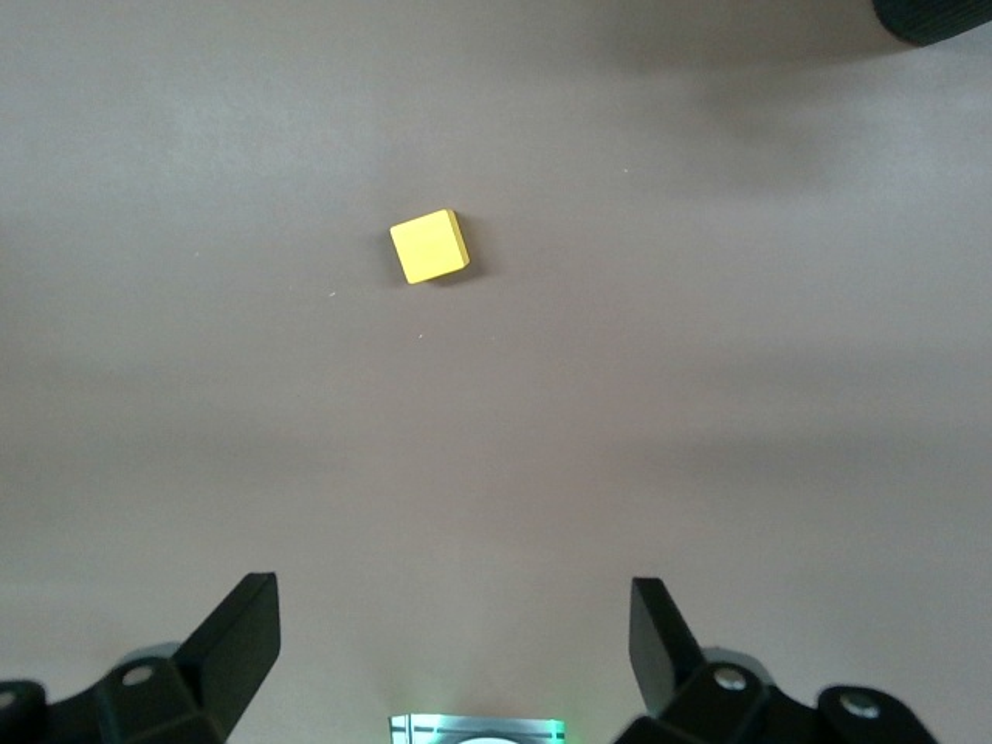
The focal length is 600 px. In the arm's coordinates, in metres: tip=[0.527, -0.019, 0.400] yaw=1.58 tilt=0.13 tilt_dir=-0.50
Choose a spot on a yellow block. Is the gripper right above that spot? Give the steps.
Yellow block: pixel (428, 241)
Where the gripper would land: (511, 340)
Gap right in the image ≈ -0.065 m
Gap up in the image ≈ 0.091 m
Image right, in the arm's axes = (cos(yaw), sin(yaw)) = (cos(1.58), sin(1.58)) = (-0.009, 1.000)
Image up, in the arm's axes = (-sin(yaw), cos(yaw)) = (-1.000, -0.009)
Move = gap right × image right + gap up × image up = -0.065 × (-0.009, 1.000) + 0.091 × (-1.000, -0.009) = (-0.090, -0.066) m
Target = tip + move = (0.527, -0.019) + (-0.090, -0.066) = (0.437, -0.085) m
Distance to move = √((-0.090)² + (-0.066)²) = 0.112 m
Lined up (within 0.02 m)? 0.112 ≥ 0.02, so no
